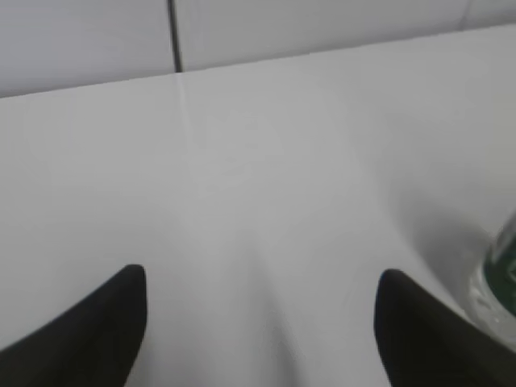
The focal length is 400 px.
The forward distance from the fingertips along the gripper's pointing direction to the bottle at <498, 275> is 7.6 cm.
Seen from the wrist camera, the bottle at <498, 275> is offset from the fingertips by 12.2 cm to the right.
